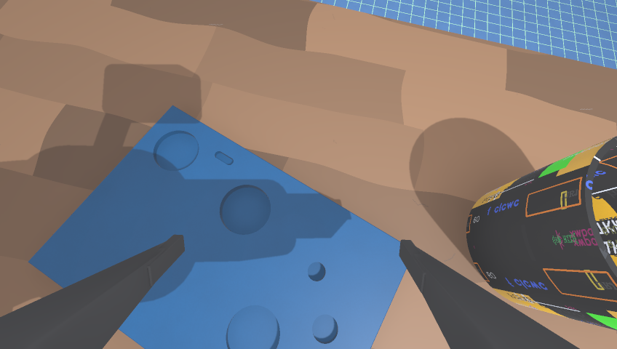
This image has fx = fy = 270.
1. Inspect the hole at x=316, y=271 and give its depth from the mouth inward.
0.6cm.
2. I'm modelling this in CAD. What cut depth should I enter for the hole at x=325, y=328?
0.4cm.
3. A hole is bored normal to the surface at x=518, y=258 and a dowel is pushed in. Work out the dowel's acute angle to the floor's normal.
87°.
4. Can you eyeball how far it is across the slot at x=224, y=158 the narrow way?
0.6cm.
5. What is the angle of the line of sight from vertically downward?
19°.
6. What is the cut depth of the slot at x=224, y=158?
0.4cm.
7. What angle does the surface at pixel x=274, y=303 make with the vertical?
90°.
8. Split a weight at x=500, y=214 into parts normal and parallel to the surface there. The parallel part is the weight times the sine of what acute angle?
87°.
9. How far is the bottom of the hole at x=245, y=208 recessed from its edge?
0.7cm.
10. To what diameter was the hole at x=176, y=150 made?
3.1cm.
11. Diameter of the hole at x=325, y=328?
1.6cm.
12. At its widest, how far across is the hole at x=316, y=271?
1.2cm.
